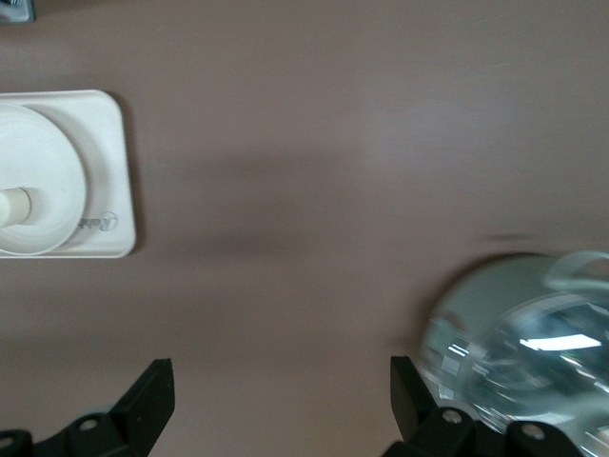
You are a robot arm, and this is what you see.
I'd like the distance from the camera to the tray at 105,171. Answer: 19.3 inches
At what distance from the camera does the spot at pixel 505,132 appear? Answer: 17.2 inches
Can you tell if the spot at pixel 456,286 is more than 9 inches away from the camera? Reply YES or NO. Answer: YES
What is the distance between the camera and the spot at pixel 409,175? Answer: 18.1 inches
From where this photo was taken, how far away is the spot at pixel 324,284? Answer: 19.7 inches
